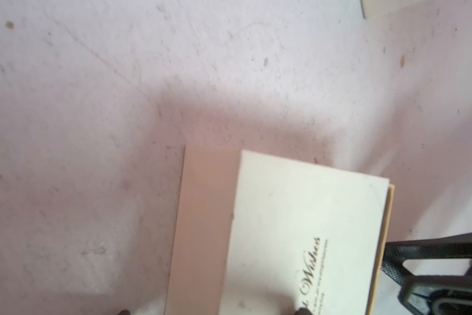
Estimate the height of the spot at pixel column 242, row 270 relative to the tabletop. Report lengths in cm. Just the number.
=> 3.4
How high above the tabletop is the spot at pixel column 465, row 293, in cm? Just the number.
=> 5.9
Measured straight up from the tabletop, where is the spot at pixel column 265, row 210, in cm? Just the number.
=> 3.4
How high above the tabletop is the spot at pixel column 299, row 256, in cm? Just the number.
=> 3.4
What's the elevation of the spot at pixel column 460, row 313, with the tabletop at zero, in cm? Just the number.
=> 5.8
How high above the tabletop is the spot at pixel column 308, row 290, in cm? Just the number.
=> 3.5
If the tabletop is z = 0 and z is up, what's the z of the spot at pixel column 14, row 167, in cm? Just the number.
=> 0.0
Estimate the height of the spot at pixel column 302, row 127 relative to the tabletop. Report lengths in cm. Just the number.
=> 0.0
